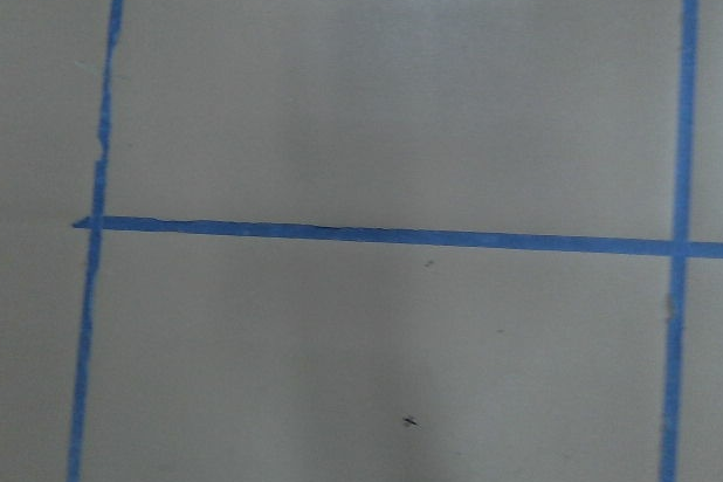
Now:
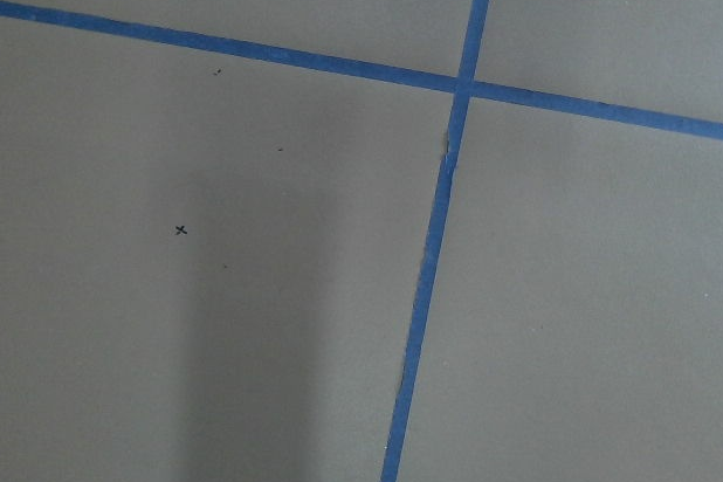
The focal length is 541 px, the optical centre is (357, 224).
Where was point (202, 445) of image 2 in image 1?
out of view
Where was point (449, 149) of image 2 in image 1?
[674, 311]
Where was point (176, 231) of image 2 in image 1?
[406, 423]
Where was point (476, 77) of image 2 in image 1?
[690, 238]
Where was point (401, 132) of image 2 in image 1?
[622, 301]
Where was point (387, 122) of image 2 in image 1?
[606, 292]
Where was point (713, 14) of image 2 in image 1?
out of view
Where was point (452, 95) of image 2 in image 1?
[668, 258]
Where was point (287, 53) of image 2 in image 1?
[495, 237]
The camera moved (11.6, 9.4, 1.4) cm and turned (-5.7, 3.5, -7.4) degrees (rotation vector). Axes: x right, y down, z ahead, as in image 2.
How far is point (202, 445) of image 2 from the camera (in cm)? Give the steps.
In image 1: out of view, so can't triangulate
Depth ≈ 36.6 cm
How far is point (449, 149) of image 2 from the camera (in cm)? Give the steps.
In image 1: (674, 311)
Lens distortion: small
With the camera's turn undone = (674, 311) rotated by (5.7, -3.5, 7.4) degrees = (617, 291)
Disparity in x = 617 - 449 = 168 px
Pixels from centre = 617 - 357 = 260 px
Depth = (focal length * move right - pixels from centre * move ahead) / disparity = (541 * 11.6 - 260 * 1.4) / 168 = (6275.6 - 364) / 168 = 5911.6 / 168 = 35.2 cm
